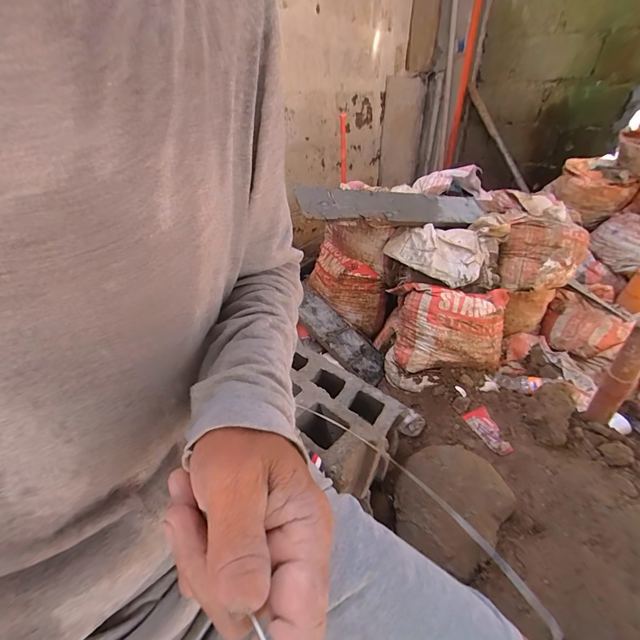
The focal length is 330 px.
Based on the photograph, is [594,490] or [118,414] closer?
[118,414]

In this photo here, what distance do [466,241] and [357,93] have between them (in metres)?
1.256

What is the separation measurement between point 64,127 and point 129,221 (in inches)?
1.70

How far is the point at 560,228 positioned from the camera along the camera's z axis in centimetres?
120.1

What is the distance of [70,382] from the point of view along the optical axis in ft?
0.544

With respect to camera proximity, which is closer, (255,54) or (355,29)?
(255,54)

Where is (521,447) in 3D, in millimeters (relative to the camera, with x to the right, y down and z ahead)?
(524, 332, 870)

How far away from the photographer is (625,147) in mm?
1761

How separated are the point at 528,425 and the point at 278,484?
3.129ft

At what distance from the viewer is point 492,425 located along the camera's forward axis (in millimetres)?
924

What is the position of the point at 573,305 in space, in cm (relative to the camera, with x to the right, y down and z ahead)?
(96.6, -5.5, 127.4)

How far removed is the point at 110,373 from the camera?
18.0cm

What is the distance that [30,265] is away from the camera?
5.25 inches

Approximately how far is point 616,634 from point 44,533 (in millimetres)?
840

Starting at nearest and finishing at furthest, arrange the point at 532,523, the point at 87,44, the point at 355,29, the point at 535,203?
1. the point at 87,44
2. the point at 532,523
3. the point at 535,203
4. the point at 355,29

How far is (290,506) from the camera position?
0.158 meters

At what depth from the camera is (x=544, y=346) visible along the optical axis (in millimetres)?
1210

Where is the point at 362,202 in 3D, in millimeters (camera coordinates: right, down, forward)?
(144, -399, 1139)

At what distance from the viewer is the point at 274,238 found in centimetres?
31.1

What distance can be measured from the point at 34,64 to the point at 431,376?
104.4 cm

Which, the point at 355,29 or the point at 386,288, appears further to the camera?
the point at 355,29

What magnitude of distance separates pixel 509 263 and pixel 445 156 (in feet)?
5.660

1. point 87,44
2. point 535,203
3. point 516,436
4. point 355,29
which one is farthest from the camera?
point 355,29
